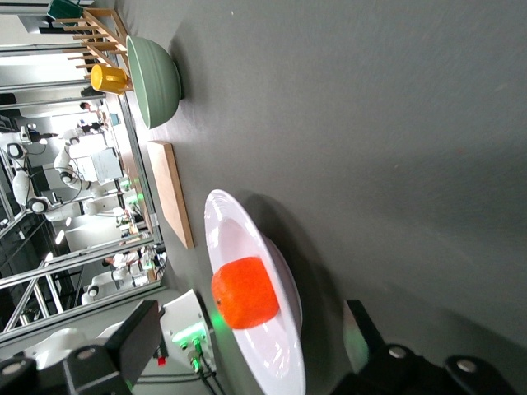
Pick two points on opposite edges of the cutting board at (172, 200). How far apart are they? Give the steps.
Real size: about 24.7 cm
Endpoints: (158, 141), (182, 243)
Size in pixels = sqrt((182 - 158)^2 + (243 - 141)^2) = 105 px
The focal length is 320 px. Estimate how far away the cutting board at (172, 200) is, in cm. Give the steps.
Distance = focal length * real size / size in pixels = 320 * 24.7 / 105 = 75.3 cm
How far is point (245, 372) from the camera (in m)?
0.547
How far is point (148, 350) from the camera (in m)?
0.139
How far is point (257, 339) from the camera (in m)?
0.355
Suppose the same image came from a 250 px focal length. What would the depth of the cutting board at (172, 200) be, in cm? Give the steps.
Distance = focal length * real size / size in pixels = 250 * 24.7 / 105 = 58.8 cm
